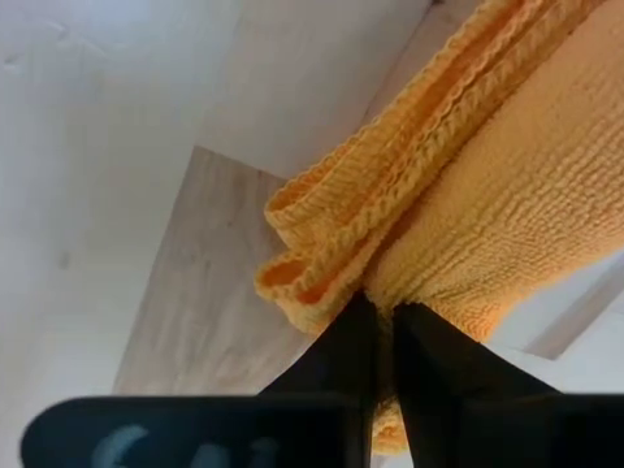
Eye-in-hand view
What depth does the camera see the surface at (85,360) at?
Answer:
130 millimeters
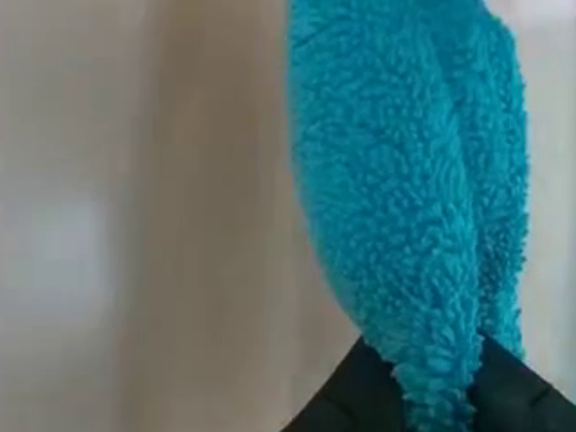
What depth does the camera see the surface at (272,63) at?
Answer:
150 millimeters
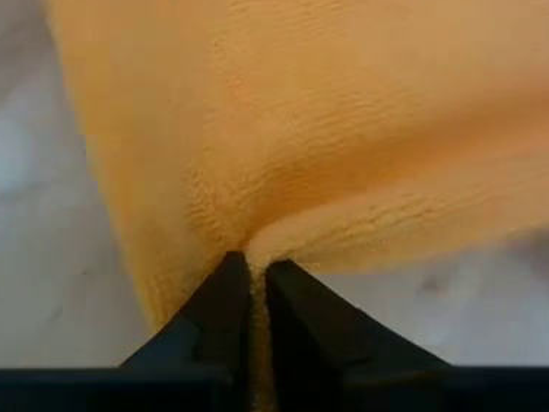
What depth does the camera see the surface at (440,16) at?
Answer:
144 millimeters
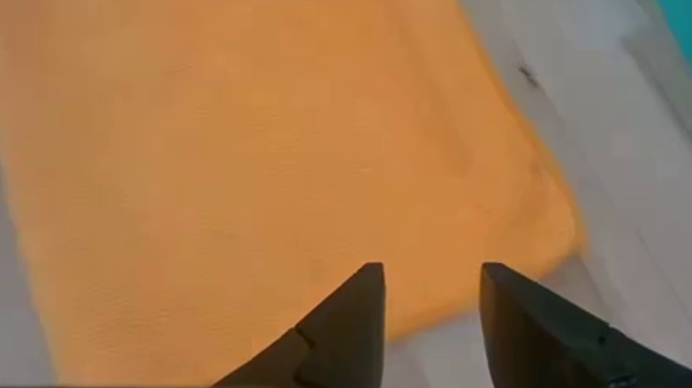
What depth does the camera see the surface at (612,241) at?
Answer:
209 millimeters
